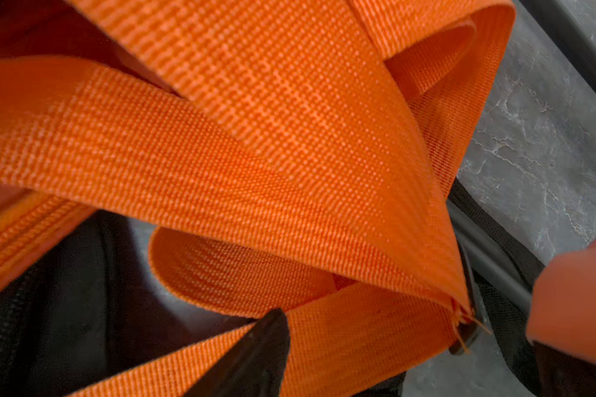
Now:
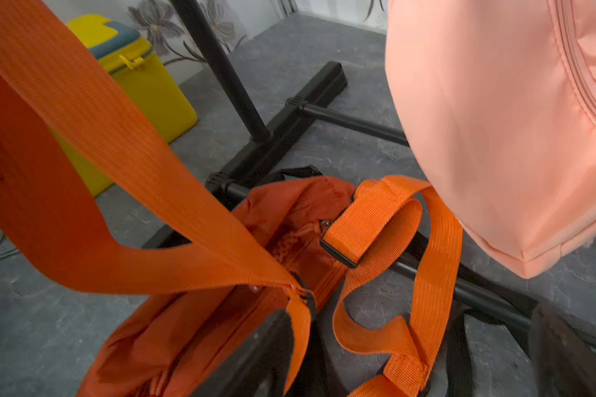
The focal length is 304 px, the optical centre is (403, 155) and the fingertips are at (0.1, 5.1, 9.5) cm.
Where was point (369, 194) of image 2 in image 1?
out of view
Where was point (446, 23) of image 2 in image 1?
out of view
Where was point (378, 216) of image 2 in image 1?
[368, 33]
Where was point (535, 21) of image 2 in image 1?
out of view
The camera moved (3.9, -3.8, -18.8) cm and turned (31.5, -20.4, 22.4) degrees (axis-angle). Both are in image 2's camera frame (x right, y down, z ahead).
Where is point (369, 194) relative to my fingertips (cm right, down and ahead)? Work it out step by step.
In image 1: out of view, so can't triangulate
Depth by eye ~ 28.6 cm
Right of the camera ~ -3.2 cm
Down from the camera ~ 3.4 cm
Offset = (right, down, depth) - fingertips = (-3.2, 3.4, 28.6) - (0.1, 5.1, 9.5) = (-3.3, -1.7, 19.1) cm
If I closed now, would that point be between the fingertips? no
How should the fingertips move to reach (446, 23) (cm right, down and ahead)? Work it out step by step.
In image 1: out of view, so can't triangulate
Depth by eye ~ 17.6 cm
Right of the camera ~ 2.5 cm
Down from the camera ~ -7.1 cm
Offset = (right, down, depth) - fingertips = (2.5, -7.1, 17.6) - (0.1, 5.1, 9.5) = (2.4, -12.2, 8.1) cm
If I closed now, would that point be between the fingertips? no
